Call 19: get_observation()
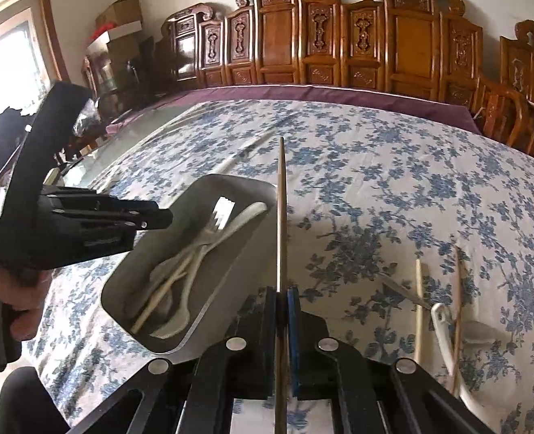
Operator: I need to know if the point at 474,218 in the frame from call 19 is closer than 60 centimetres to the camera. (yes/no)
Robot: yes
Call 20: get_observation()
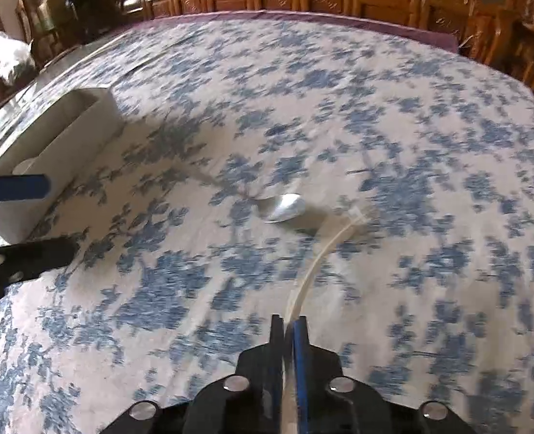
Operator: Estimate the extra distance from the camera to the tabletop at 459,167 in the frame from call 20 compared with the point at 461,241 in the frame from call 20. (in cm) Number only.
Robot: 4.9
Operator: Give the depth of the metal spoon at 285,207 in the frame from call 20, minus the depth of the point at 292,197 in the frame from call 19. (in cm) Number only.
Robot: -11.7
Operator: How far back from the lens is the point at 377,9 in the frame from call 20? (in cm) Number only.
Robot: 90.6
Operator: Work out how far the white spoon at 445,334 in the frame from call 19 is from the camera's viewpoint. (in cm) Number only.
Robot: 16.6
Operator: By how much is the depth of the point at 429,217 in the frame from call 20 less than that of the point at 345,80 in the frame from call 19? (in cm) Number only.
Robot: 86.6
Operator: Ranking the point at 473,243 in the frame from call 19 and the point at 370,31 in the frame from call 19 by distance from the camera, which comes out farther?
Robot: point at 370,31 in the frame from call 19
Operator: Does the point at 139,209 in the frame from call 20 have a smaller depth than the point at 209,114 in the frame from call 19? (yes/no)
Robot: yes
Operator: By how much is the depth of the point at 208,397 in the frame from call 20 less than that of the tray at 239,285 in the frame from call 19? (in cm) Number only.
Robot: 14.9
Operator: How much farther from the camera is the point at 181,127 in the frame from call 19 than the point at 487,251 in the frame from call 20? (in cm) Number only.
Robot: 45.2
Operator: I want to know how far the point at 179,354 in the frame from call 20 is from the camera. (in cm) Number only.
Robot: 16.0
